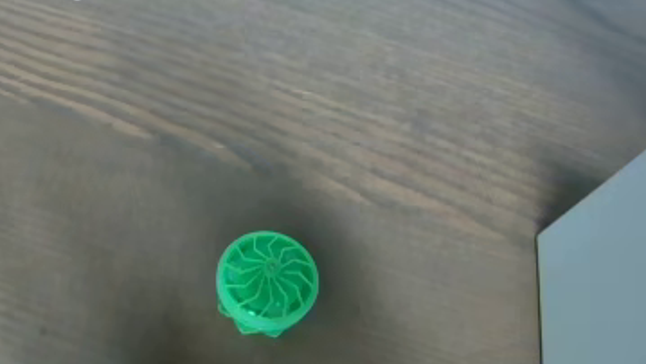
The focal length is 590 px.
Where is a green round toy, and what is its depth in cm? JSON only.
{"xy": [267, 269], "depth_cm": 29.5}
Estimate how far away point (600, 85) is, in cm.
42.3
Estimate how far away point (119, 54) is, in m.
0.376
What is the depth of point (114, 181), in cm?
33.5
